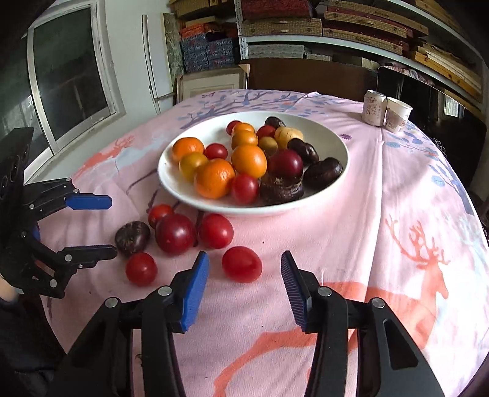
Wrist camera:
Question: To keep the part of the white plate near (339,147) in the shot while discarding one half, left or right, which half goes?
Answer: left

Question: Sweeping your eyes across from the left edge, would the white plate near (339,147) be seen after or before the midpoint?
Answer: after

